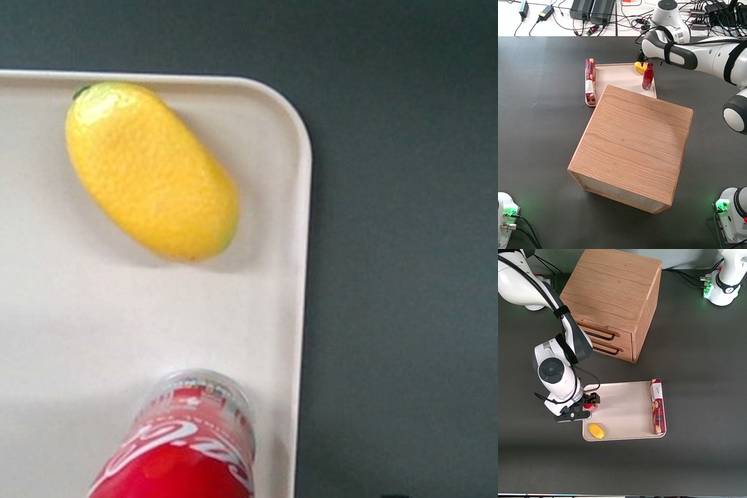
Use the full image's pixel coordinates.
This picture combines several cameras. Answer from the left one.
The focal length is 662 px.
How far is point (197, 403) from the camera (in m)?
0.25
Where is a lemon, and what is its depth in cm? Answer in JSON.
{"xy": [153, 192], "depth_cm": 25.1}
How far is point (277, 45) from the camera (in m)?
0.29
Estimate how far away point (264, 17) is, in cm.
28.9
